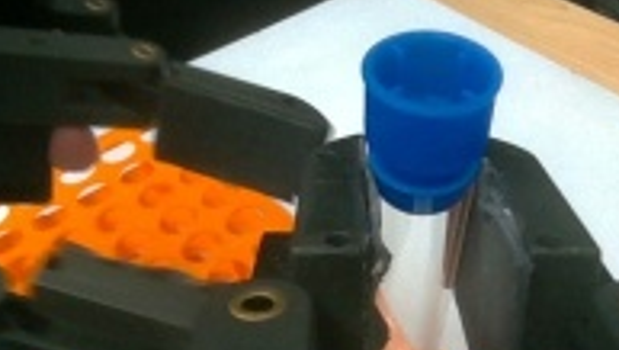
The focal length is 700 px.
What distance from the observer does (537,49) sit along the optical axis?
1.633 ft

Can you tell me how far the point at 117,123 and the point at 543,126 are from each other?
0.986 feet

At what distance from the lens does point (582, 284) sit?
0.233 feet

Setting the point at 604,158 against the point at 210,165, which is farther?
the point at 604,158

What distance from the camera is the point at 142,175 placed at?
1.168 ft

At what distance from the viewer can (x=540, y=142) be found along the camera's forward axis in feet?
1.295

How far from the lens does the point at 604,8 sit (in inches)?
60.03

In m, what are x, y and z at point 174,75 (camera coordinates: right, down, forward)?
(-0.030, -0.023, 0.160)

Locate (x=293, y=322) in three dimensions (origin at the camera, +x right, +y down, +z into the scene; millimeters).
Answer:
(-1, 14, 66)

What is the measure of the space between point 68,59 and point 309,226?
9.9 cm

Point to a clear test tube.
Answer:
(405,322)

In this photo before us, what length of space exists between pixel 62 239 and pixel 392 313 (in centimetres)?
26.4

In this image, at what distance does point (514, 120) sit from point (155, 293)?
33.9 cm

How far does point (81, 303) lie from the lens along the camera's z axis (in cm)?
11.2

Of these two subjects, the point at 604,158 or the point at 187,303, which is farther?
the point at 604,158

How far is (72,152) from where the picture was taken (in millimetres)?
191

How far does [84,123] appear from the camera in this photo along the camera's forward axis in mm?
167

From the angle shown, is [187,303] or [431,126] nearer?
[431,126]
